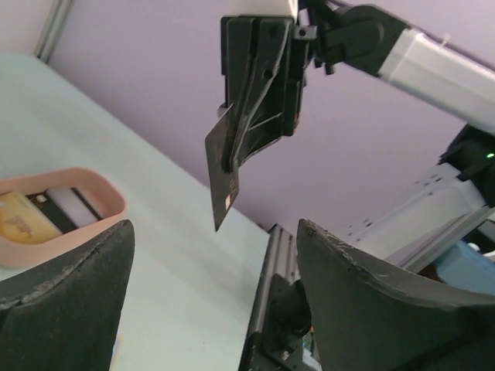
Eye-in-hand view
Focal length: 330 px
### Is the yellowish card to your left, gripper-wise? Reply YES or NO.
YES

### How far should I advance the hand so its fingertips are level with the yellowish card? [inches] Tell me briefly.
About 5.0 inches along the axis.

